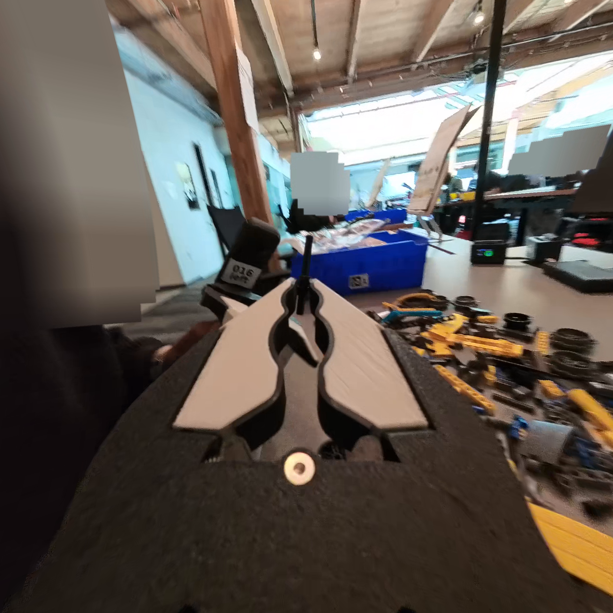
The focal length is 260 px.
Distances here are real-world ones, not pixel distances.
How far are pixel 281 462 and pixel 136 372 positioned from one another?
31.7 cm

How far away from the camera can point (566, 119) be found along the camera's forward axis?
4.803 metres

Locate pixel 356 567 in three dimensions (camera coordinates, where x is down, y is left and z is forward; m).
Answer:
(0.041, -0.008, 0.040)

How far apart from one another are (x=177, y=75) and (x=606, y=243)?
6.152 meters

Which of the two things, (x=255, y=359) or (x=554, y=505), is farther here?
(x=554, y=505)

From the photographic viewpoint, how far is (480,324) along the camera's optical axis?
1.068ft

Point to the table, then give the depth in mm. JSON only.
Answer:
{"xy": [481, 282], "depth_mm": 533}

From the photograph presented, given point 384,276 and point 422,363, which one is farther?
point 384,276

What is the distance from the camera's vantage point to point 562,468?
0.170 metres

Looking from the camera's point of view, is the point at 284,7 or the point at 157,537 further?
the point at 284,7

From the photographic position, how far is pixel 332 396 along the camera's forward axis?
7.2 cm

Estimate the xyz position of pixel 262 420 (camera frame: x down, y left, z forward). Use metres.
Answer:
(0.030, 0.012, 0.068)

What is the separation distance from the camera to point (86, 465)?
19.5cm

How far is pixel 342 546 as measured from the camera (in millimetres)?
42

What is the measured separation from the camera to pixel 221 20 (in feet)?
5.006

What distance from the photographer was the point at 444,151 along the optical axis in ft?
3.764

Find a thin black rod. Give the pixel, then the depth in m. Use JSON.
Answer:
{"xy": [304, 275], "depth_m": 0.149}

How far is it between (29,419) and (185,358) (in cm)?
18.4

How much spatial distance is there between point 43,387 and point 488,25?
698.0 cm
